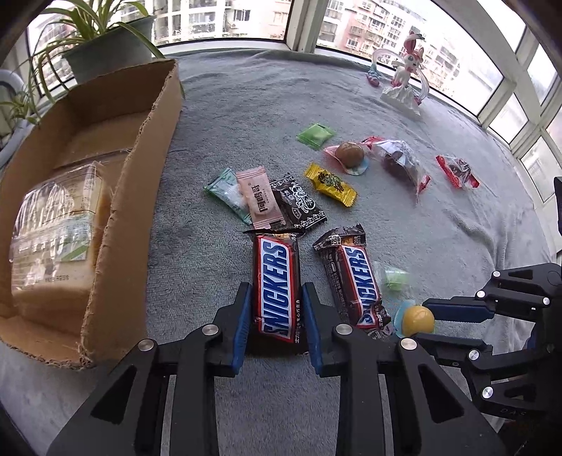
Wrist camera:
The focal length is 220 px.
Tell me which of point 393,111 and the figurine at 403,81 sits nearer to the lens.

point 393,111

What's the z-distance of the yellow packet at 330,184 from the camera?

16.8 centimeters

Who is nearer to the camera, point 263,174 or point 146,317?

point 146,317

